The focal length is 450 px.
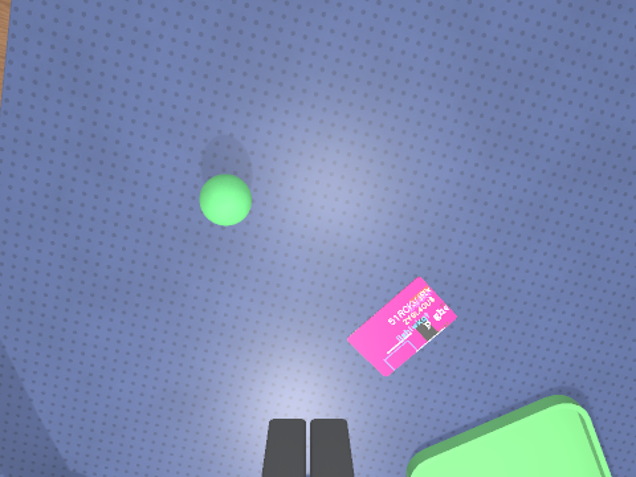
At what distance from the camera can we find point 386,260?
38.8 cm

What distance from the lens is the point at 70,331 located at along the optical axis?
390 millimetres

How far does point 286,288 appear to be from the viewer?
0.390 m

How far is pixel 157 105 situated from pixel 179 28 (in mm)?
59

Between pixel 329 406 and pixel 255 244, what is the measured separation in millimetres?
169

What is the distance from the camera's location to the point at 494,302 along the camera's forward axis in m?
0.403

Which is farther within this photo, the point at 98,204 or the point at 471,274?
the point at 471,274

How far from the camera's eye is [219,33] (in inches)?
13.30

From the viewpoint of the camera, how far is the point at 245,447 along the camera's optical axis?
1.402ft

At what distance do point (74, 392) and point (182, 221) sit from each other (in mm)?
189

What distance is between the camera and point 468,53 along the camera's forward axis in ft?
1.149

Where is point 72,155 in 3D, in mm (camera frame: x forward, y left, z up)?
(354, 193, 65)

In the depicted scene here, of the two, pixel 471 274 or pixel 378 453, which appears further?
pixel 378 453

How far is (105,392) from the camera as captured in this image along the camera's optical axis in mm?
406

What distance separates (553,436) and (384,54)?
38.6cm

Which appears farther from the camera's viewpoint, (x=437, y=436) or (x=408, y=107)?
(x=437, y=436)

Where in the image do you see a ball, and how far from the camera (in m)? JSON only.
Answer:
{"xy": [225, 199], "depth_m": 0.329}

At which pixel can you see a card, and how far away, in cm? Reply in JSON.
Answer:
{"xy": [402, 326], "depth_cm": 40.4}

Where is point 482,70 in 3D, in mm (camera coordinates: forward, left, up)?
(354, -129, 131)
